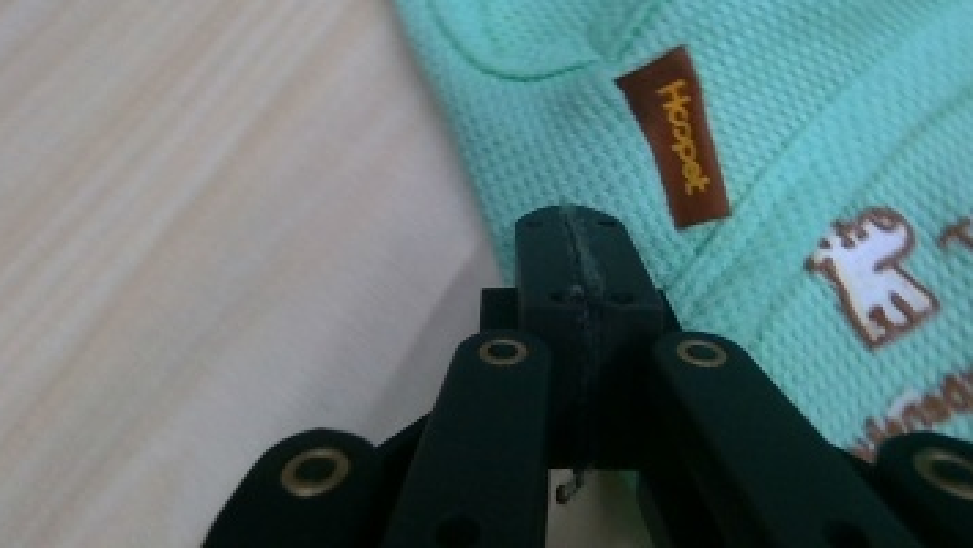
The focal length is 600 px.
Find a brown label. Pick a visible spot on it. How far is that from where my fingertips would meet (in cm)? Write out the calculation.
Where the fingertips would meet: at (563, 259), depth ≈ 11.4 cm
Brown label: at (672, 138), depth ≈ 10.0 cm
Ahead = object depth - fingertip depth = 10.0 - 11.4 = -1.4 cm
Right of the fingertips ≈ 1.7 cm
Down from the fingertips ≈ -2.1 cm
Total distance = √(ahead² + right² + down²) = √((-1.4)² + 1.7² + (-2.1)²) = 3.0 cm
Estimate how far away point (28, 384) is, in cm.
11.7
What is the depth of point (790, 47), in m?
0.10
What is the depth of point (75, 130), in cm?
13.4
